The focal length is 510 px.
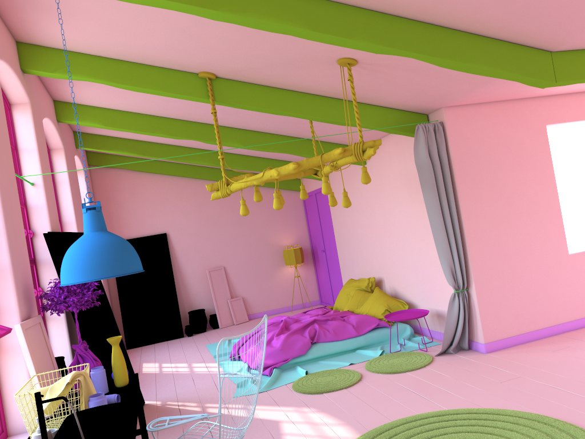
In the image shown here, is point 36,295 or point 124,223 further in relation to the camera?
point 124,223

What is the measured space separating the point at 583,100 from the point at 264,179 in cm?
443

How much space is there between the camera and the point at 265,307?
37.3ft

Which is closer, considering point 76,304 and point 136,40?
point 76,304

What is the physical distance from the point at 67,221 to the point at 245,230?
4639 mm

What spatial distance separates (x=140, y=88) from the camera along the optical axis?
5372mm

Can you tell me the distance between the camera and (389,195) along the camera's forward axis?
299 inches

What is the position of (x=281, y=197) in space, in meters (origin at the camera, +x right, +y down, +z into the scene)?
(-0.13, -0.32, 5.75)

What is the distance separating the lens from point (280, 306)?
37.6 feet

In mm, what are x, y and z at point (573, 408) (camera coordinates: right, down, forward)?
(2263, 1479, 4084)

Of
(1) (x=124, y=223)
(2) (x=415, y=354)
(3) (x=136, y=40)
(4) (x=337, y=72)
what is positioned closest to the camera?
(3) (x=136, y=40)

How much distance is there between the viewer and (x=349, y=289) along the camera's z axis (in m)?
8.52

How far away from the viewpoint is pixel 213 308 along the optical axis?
1107 cm

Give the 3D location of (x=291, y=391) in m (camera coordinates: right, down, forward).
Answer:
(-0.01, 1.88, 5.73)

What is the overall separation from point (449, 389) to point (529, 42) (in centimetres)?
325

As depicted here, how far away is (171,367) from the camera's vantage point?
7.97 m

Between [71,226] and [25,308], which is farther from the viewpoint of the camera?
[71,226]

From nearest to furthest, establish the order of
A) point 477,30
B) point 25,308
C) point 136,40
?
point 25,308, point 477,30, point 136,40

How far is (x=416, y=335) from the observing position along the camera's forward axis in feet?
23.7

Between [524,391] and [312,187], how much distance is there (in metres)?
6.97

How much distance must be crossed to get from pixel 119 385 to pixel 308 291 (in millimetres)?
7916

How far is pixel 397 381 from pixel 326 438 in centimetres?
144

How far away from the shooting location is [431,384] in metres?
5.21
